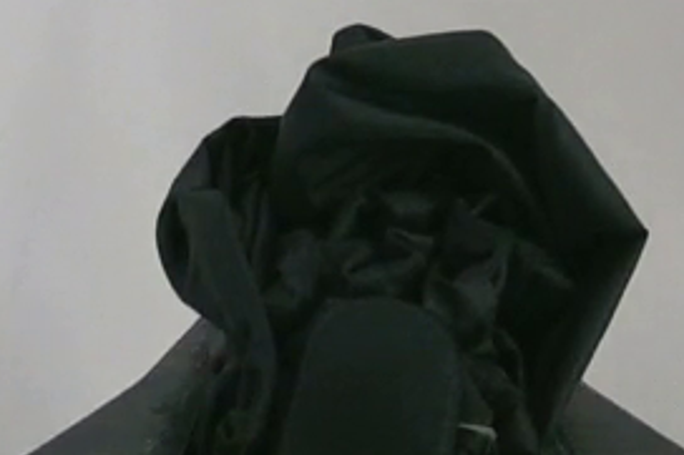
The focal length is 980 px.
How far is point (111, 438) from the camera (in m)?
0.096
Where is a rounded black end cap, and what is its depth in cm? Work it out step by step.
Pixel: (368, 411)
Opposite edges: (293, 391), (457, 432)
Apparent size = √((457 − 293)² + (432 − 391)²) = 169 px
Actual size ≈ 1.5 cm
Distance = focal length × actual size / apparent size = 980 × 1.5 / 169 = 8.7 cm
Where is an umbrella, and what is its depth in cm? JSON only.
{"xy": [411, 197], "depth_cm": 10.4}
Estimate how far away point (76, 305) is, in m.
0.401
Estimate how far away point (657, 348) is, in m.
0.420
